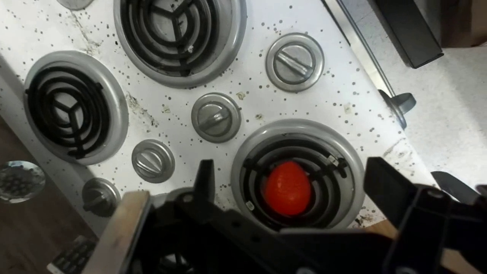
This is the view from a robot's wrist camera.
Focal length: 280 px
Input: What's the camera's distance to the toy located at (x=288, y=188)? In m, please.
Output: I'd say 0.261 m.
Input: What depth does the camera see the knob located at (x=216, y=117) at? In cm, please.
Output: Looks like 28.3 cm.
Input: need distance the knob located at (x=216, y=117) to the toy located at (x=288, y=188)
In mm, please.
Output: ~100 mm
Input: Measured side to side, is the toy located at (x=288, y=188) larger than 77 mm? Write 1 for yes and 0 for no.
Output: 0
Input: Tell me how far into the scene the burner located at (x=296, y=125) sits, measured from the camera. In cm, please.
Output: Estimated at 27.3 cm.
